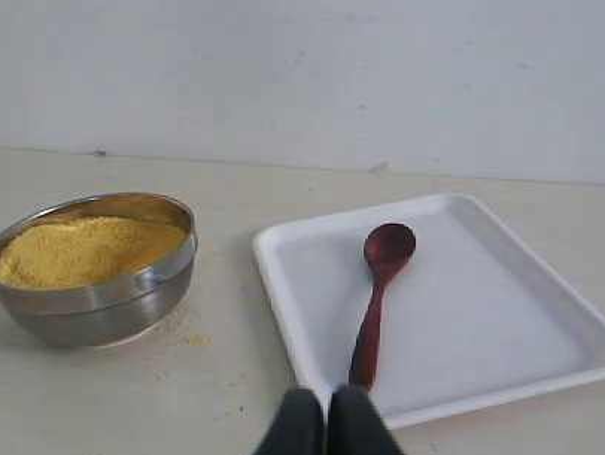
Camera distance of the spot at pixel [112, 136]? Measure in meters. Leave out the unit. 0.811
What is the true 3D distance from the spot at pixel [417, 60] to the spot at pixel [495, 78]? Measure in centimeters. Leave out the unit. 6.9
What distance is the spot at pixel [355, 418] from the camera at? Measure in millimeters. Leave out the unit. 102
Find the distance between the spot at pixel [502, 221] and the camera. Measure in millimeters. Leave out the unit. 605
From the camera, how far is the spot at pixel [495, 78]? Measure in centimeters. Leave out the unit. 63.2
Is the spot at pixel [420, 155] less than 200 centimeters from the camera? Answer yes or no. Yes.
